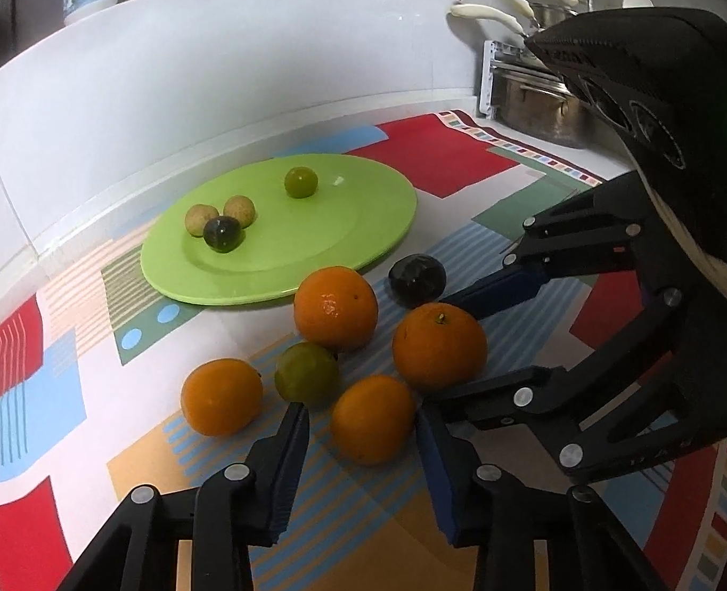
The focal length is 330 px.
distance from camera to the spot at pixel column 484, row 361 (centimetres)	13.2
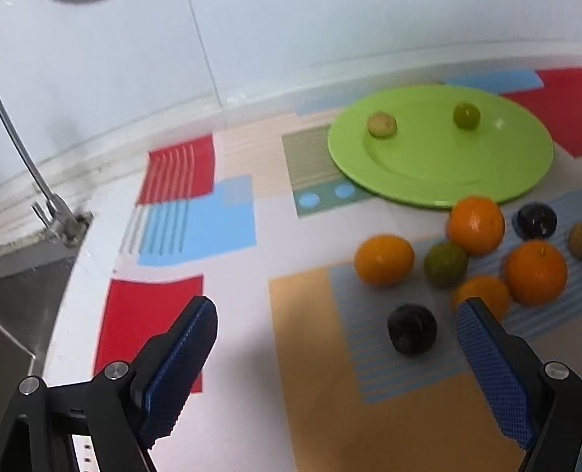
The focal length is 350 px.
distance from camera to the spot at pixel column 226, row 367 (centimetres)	20.1
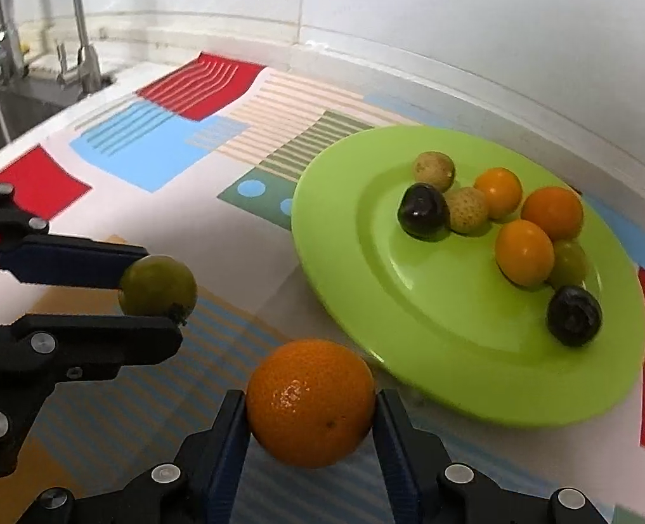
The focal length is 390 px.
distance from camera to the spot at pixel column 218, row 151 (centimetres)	25.9
